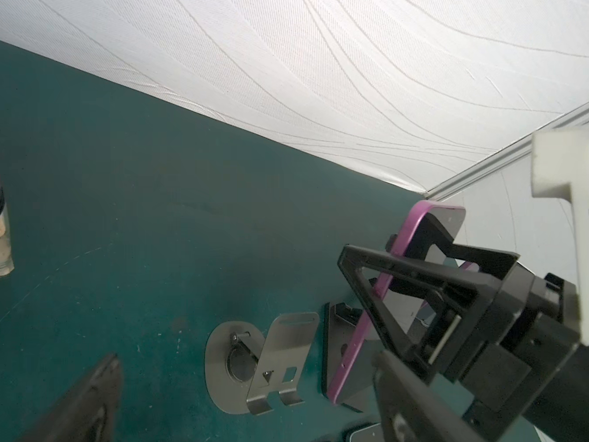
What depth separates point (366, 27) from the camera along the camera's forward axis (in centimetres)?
40.7

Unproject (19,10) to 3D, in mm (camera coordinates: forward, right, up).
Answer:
(274, -310, 222)

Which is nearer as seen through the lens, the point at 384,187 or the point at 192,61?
the point at 192,61

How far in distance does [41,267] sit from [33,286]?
0.016m

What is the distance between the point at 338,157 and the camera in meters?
0.654

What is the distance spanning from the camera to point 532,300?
15.3 cm

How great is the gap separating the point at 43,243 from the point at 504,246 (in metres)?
0.912

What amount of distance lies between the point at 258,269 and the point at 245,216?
0.072 m

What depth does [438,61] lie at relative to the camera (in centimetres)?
49.5

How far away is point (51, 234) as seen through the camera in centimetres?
24.7

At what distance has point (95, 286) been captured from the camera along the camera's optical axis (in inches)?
10.11

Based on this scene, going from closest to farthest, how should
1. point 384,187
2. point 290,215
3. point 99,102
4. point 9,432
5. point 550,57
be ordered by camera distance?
1. point 9,432
2. point 99,102
3. point 290,215
4. point 550,57
5. point 384,187

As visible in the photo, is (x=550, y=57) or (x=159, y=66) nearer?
(x=159, y=66)

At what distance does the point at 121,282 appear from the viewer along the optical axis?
0.273m

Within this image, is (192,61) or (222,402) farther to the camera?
(192,61)

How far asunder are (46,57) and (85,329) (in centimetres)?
32.2

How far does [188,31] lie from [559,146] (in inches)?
14.63

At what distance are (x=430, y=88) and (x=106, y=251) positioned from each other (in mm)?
556

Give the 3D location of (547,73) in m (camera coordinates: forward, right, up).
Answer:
(0.587, 0.437, 0.244)

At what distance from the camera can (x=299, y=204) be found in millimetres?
511

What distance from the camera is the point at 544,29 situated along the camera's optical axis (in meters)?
0.493

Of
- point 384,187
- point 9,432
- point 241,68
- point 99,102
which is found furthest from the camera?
point 384,187

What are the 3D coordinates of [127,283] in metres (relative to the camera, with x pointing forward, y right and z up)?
(0.276, -0.168, -0.059)
